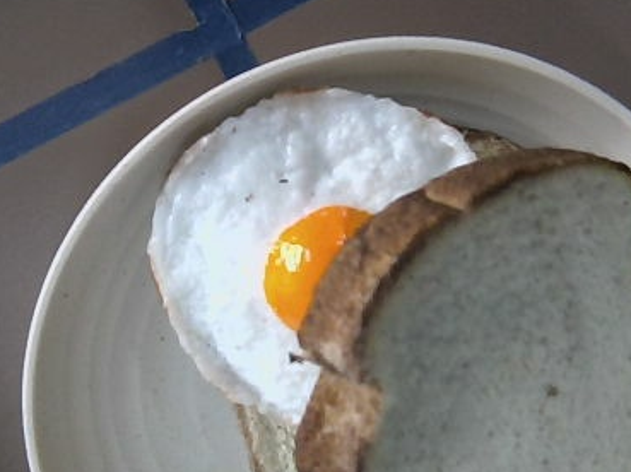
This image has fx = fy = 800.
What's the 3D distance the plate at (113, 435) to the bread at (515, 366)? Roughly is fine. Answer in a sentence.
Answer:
The distance is about 12 centimeters.
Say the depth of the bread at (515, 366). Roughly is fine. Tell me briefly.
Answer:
About 16 centimeters from the camera.
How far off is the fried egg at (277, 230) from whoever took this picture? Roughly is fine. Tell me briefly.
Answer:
Estimated at 20 centimeters.
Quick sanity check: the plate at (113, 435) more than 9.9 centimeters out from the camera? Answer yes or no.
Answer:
yes
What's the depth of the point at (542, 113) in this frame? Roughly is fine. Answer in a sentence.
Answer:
I'd estimate 21 centimeters.
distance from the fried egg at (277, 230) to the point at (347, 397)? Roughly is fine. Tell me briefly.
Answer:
7 centimeters or so.
